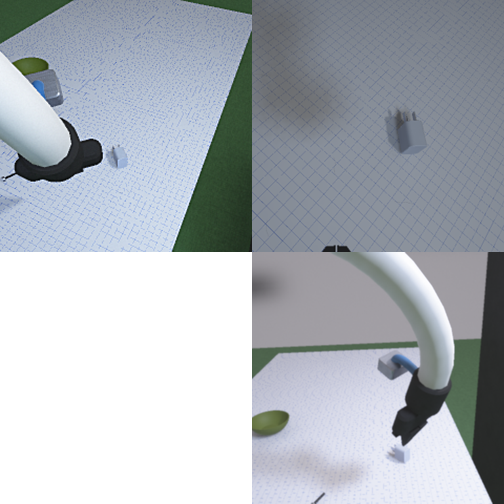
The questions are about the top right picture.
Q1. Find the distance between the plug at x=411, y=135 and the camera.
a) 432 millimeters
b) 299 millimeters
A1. b

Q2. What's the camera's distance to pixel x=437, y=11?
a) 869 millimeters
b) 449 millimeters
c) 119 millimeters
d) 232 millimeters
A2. b

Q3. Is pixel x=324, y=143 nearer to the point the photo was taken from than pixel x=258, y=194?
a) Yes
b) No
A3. b

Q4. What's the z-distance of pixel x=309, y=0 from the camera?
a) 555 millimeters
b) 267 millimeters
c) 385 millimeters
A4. c

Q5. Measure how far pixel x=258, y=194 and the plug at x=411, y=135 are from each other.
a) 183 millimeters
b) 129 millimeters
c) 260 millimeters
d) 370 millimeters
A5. a

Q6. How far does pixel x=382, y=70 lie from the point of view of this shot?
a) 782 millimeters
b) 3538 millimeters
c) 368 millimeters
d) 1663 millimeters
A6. c

